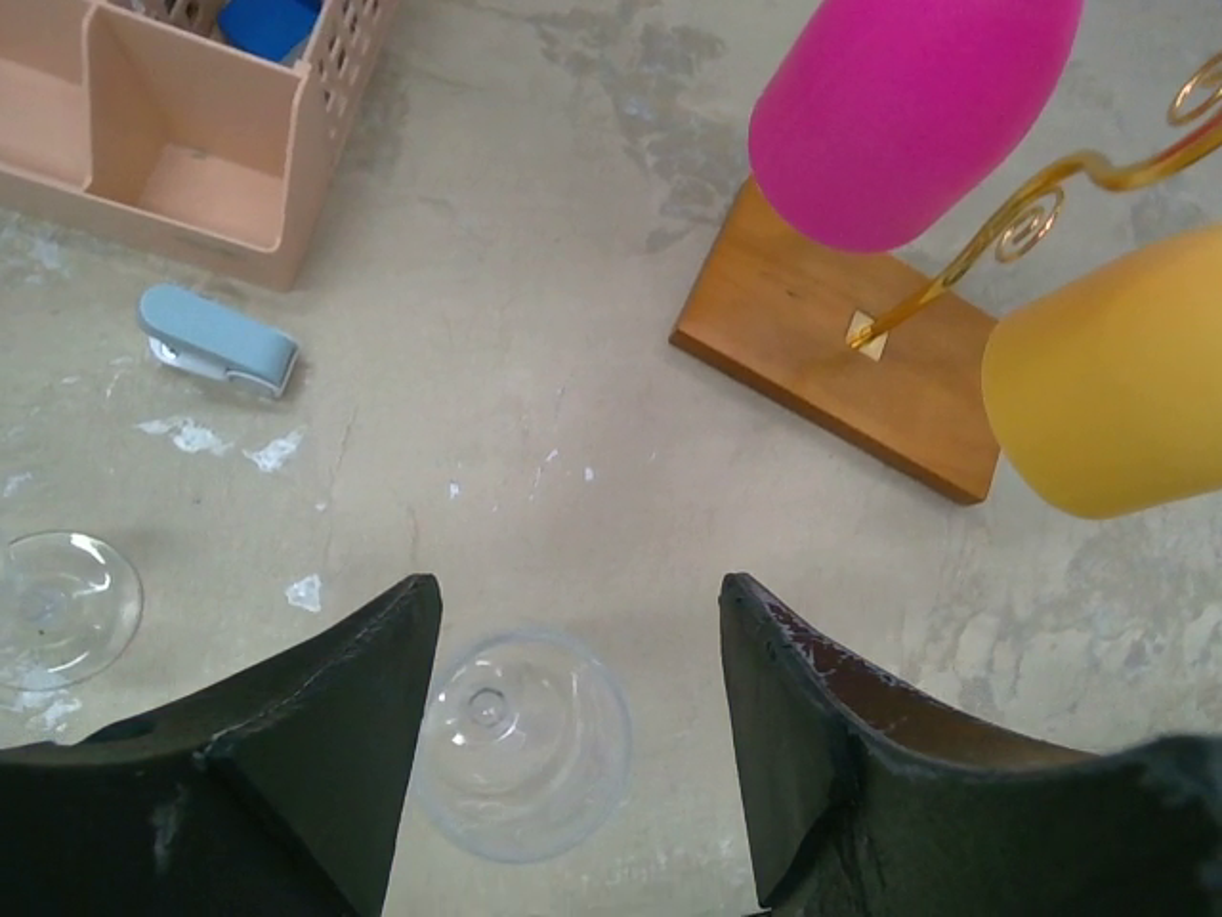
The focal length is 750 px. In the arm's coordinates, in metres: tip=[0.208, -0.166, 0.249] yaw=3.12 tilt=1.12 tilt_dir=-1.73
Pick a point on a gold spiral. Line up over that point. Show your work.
Gold spiral: at (1016, 228)
Spot straight below the gripper: (473, 636)
Gap right in the picture ≈ 0.221 m
Gap up in the picture ≈ 0.176 m
Picture right, in the arm's axes = (cos(yaw), sin(yaw)) = (cos(3.12), sin(3.12)) = (-1.000, 0.022)
Picture up, in the arm's axes = (-sin(yaw), cos(yaw)) = (-0.022, -1.000)
Move = gap right · picture right + gap up · picture up = 0.221 · (-1.000, 0.022) + 0.176 · (-0.022, -1.000) = (-0.225, -0.171) m
Goal = tip + move = (0.208, -0.166) + (-0.225, -0.171) = (-0.017, -0.337) m
Length of the move = √((-0.225)² + (-0.171)²) = 0.283 m
Lined up to begin with (within 0.02 m)? 0.283 ≥ 0.02, so no
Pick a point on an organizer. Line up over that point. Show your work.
Organizer: at (155, 138)
Spot straight below the gripper: (473, 636)
Gap right in the picture ≈ -0.170 m
Gap up in the picture ≈ 0.237 m
Picture right, in the arm's axes = (cos(yaw), sin(yaw)) = (cos(3.12), sin(3.12)) = (-1.000, 0.022)
Picture up, in the arm's axes = (-sin(yaw), cos(yaw)) = (-0.022, -1.000)
Move = gap right · picture right + gap up · picture up = -0.170 · (-1.000, 0.022) + 0.237 · (-0.022, -1.000) = (0.165, -0.241) m
Goal = tip + move = (0.208, -0.166) + (0.165, -0.241) = (0.373, -0.407) m
Length of the move = √(0.165² + (-0.241)²) = 0.292 m
Lined up to begin with (within 0.02 m)? 0.292 ≥ 0.02, so no
